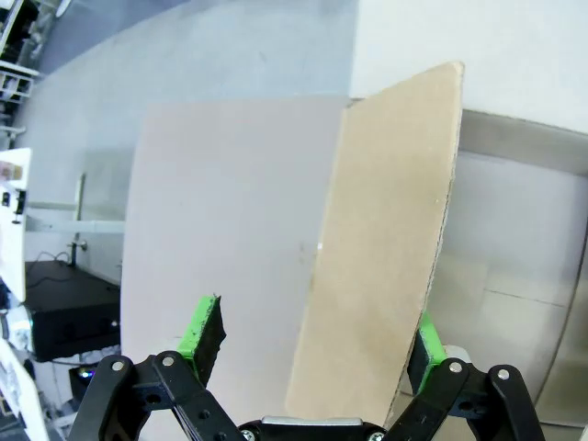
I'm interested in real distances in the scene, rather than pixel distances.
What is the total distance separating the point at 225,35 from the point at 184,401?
1754 mm

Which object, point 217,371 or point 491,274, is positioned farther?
point 217,371

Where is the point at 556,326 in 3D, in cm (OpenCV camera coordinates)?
(24.6, 9.5, 23.3)

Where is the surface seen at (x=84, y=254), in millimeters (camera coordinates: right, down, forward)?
(-1429, 202, 1954)

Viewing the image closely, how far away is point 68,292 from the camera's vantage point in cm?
133.8

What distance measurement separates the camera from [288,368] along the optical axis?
36.4 centimetres

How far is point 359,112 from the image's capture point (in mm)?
205

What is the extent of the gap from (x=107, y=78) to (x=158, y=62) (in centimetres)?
57.7

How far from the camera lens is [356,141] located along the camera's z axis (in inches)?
7.85

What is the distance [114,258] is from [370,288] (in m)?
1.98

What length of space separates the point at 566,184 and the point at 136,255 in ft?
1.88

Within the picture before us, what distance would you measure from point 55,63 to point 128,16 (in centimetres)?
129.3

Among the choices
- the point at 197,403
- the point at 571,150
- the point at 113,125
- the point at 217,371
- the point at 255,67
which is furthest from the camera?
the point at 113,125

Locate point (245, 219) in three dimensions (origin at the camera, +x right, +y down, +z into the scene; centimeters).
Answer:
(-5.7, -0.7, 39.5)

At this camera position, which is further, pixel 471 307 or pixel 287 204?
pixel 287 204

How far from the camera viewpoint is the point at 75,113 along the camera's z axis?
209.7 centimetres

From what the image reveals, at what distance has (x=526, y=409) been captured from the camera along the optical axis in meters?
0.07

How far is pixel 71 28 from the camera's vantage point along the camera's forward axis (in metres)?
2.39

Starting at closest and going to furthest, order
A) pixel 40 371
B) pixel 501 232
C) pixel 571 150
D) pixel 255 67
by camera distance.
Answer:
pixel 571 150
pixel 501 232
pixel 255 67
pixel 40 371

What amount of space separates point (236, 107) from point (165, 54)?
1656mm

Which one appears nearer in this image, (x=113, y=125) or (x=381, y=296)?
(x=381, y=296)

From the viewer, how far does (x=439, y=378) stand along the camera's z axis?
8.7cm

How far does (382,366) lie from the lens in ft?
0.42
